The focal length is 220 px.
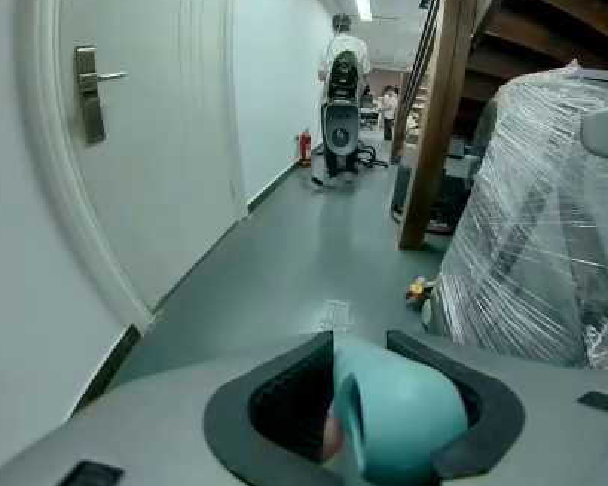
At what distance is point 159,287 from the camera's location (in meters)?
1.18

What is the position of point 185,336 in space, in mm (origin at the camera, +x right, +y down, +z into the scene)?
(-597, 459, 1062)

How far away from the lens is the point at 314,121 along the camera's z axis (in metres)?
3.10

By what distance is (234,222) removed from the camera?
180.8cm

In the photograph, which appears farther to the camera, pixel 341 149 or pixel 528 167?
pixel 341 149

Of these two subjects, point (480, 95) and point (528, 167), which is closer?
point (528, 167)

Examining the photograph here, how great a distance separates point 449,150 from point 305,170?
1.94 meters

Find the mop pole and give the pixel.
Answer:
(400, 415)

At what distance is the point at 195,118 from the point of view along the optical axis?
3.779 ft

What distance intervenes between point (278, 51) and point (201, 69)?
3.506 feet

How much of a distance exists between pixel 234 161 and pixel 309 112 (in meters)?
1.87

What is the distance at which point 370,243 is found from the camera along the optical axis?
1577mm

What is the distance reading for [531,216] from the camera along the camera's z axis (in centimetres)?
34.0

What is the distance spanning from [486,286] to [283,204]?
1838 millimetres

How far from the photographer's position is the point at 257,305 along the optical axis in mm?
1208

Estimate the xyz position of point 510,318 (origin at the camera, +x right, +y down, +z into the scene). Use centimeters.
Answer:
(48.8, 20.2, 39.0)

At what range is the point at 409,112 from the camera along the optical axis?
87.25 inches

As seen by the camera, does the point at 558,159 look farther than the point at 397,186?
No
